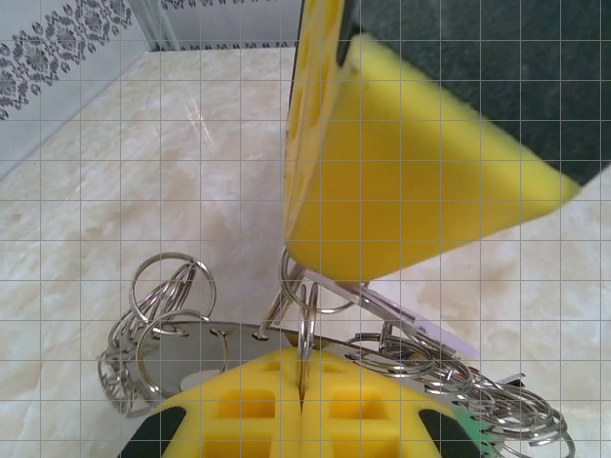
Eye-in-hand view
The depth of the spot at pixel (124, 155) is 0.442 m.
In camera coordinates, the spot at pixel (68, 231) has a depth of 0.373 m.
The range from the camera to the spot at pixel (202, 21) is 0.647 m.
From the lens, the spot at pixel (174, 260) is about 0.321 m away.
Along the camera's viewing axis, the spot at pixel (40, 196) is 0.423 m out.
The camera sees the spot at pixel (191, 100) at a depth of 0.497 m.
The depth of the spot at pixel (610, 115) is 0.040 m.
